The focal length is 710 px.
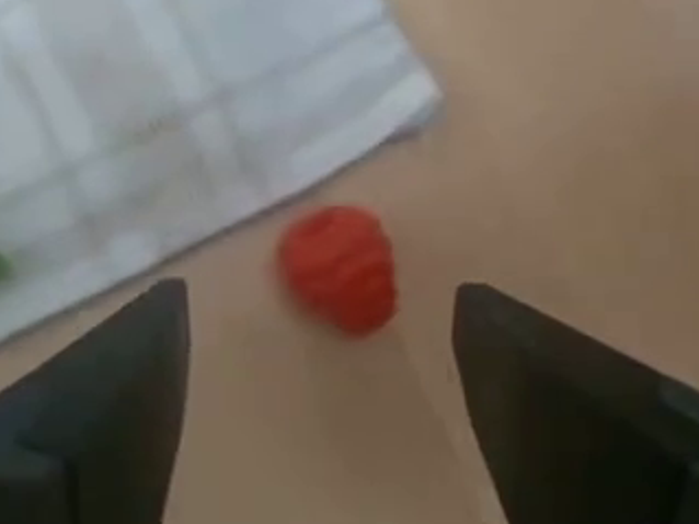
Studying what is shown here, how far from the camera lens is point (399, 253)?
16.1 cm

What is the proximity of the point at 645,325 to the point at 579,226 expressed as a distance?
0.026 m

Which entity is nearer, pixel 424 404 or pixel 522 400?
pixel 522 400

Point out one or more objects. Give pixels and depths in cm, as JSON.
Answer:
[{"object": "red berry", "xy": [336, 268], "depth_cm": 14.6}]

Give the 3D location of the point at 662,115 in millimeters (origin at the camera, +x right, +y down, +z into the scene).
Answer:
(74, -35, 178)

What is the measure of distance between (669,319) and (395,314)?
0.206 ft

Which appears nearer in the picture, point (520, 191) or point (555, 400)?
point (555, 400)

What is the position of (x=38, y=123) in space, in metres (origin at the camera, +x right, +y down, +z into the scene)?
(-0.067, -0.030, 0.145)

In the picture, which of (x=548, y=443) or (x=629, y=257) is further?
(x=629, y=257)

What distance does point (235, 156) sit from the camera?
15.3 cm

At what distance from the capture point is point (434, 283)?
0.161m

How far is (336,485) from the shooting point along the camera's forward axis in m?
0.151

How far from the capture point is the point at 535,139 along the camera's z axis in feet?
0.561

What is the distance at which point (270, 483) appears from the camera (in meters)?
0.149

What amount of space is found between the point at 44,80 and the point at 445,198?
9.3 centimetres

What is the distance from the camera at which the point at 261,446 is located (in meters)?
0.149

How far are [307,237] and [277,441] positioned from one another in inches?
1.69

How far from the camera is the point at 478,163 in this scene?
0.167m
